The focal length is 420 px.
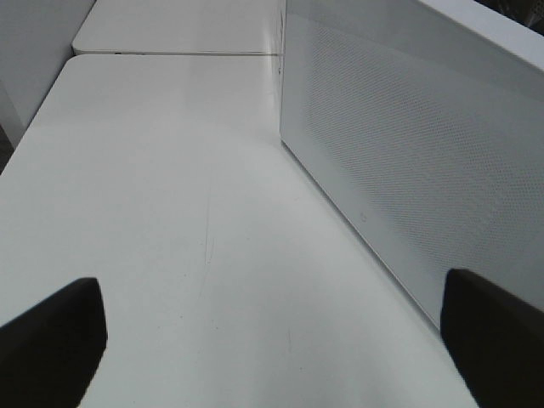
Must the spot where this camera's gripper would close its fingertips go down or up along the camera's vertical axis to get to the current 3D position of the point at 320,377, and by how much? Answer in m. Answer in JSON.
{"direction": "down", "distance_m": 0.132}

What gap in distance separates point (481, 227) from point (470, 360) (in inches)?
8.49

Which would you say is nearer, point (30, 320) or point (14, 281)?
point (30, 320)

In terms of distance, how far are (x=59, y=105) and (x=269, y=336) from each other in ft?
1.494

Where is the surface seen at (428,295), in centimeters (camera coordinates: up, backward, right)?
(-10.1, -38.7, 14.5)

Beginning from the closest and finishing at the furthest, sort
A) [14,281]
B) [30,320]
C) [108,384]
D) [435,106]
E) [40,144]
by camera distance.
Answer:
[30,320] → [435,106] → [108,384] → [14,281] → [40,144]

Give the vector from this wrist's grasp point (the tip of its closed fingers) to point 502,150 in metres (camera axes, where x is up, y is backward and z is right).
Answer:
(0.053, -0.140, 0.143)

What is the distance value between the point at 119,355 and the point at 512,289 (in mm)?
320

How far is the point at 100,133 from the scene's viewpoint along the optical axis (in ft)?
1.878

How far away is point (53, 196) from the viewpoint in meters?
0.496

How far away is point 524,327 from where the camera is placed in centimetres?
8.6

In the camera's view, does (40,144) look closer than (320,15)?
No

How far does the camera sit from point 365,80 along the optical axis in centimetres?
35.9

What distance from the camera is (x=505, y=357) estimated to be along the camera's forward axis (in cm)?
9.3

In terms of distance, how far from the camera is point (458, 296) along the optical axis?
4.35 inches

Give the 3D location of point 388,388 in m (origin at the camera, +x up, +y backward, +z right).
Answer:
(-0.170, -0.356, 0.099)

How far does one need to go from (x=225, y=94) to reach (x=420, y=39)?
0.388 m

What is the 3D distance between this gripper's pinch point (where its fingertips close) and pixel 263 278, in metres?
0.311

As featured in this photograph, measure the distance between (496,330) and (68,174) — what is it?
522 mm

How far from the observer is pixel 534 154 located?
243mm

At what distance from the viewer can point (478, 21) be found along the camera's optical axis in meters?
0.257

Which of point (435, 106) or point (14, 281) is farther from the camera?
point (14, 281)

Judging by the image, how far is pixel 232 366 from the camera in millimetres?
367

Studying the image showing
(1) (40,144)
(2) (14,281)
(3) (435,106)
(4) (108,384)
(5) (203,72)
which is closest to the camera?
(3) (435,106)

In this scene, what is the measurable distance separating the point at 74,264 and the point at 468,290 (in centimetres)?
41.6

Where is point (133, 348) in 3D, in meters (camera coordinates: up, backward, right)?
(-0.145, -0.377, -0.122)

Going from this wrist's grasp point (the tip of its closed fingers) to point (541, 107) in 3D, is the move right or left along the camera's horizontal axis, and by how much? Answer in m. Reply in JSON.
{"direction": "right", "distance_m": 0.146}
